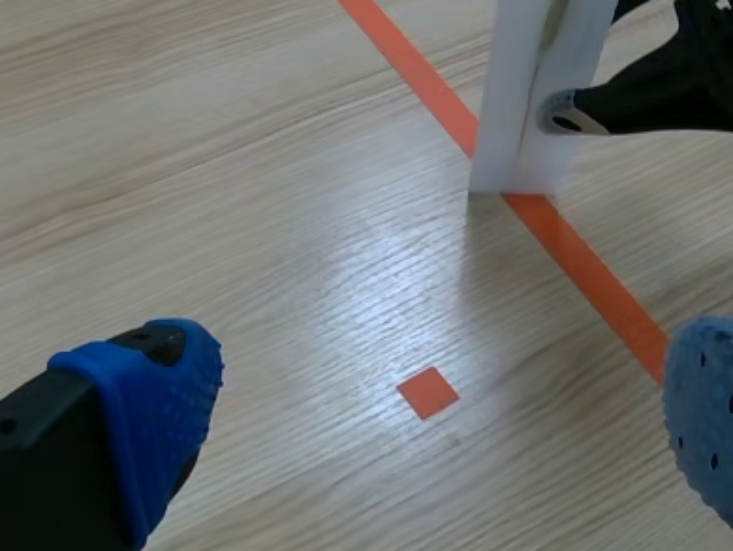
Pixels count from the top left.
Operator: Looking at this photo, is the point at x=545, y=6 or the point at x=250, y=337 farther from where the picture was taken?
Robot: The point at x=250, y=337.
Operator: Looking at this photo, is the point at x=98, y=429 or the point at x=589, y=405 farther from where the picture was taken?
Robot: The point at x=589, y=405.
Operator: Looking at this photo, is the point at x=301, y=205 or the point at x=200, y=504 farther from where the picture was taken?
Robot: The point at x=301, y=205.
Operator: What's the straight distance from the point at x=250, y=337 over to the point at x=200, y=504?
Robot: 0.077 m.
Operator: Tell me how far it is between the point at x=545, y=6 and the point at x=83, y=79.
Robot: 0.268 m.
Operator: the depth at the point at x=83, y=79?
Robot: 0.425 m.
